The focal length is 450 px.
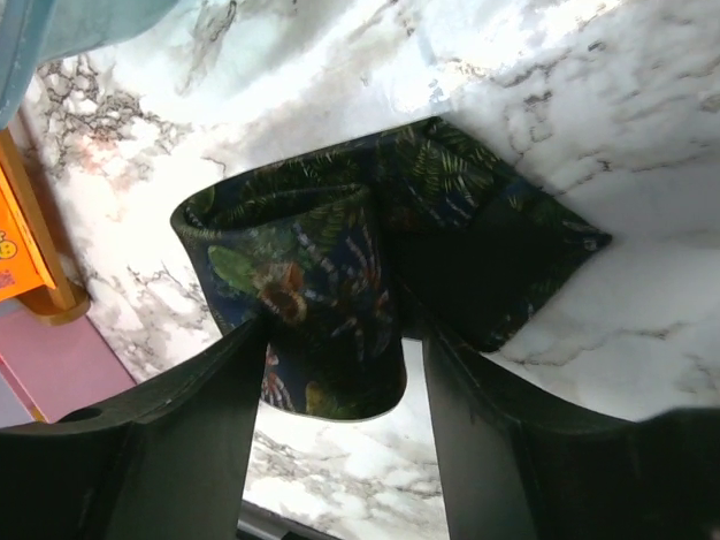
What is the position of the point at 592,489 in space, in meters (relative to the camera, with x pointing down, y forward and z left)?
(0.023, 0.046, -0.024)

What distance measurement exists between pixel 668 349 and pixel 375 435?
0.143m

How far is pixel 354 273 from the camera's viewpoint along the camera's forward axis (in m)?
0.131

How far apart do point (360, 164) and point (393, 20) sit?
42mm

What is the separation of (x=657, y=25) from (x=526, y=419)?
8.9 centimetres

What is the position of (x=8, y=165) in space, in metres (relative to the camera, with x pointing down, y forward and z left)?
(-0.071, 0.304, 0.239)

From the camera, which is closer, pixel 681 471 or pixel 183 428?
pixel 681 471

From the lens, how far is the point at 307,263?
0.410ft

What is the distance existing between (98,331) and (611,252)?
1.449 ft

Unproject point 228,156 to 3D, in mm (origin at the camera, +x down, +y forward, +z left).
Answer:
(-50, 199, 58)

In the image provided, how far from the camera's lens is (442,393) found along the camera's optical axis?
113 millimetres

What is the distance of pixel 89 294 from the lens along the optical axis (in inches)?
15.45

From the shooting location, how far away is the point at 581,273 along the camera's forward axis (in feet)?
0.423

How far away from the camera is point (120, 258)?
318mm

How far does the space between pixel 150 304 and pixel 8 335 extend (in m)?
0.158

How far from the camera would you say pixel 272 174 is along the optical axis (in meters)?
0.161

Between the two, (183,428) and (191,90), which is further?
(191,90)

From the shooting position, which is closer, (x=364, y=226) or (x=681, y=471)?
(x=681, y=471)

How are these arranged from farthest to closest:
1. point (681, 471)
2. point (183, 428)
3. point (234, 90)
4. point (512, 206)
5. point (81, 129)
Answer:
1. point (81, 129)
2. point (234, 90)
3. point (512, 206)
4. point (183, 428)
5. point (681, 471)

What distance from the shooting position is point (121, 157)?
0.256m

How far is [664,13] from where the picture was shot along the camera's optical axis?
9.5cm

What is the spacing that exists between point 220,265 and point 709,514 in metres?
0.125

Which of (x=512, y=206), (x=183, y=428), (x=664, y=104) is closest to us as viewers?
(x=183, y=428)
